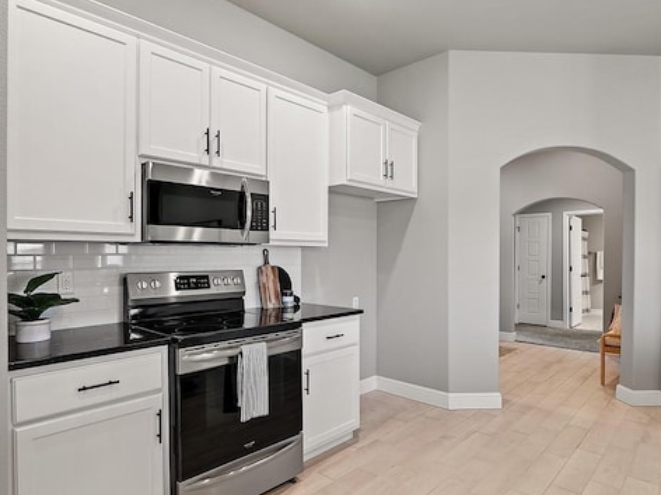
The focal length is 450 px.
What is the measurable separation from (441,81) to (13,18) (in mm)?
3081

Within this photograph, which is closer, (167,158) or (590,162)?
(167,158)

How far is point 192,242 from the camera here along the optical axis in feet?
7.91

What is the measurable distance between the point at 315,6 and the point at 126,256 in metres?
2.14

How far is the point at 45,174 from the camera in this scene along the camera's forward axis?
1.94 meters

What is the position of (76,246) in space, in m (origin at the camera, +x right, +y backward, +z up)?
(-1.30, -2.30, 0.00)

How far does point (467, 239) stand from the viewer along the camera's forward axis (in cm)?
382

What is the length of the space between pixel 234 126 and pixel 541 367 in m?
4.44

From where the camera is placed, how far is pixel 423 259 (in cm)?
398

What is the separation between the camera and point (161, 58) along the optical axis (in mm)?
2330

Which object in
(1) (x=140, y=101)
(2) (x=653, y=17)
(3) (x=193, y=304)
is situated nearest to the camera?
(1) (x=140, y=101)

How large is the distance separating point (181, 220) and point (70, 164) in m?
0.57

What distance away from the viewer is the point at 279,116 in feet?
9.50

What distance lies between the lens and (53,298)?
1.92 m

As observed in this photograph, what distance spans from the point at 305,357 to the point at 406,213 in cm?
195

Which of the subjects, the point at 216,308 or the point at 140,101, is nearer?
the point at 140,101

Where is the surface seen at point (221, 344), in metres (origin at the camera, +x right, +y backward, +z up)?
(-0.52, -2.14, -0.47)

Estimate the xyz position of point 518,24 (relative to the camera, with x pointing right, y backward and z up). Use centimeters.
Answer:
(142, -342, 168)

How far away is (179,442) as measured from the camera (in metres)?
1.99

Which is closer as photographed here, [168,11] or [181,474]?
[181,474]

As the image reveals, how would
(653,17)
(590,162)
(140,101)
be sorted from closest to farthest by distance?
(140,101) < (653,17) < (590,162)

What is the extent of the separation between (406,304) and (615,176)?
403 cm

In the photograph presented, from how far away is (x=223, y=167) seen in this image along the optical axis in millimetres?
2582
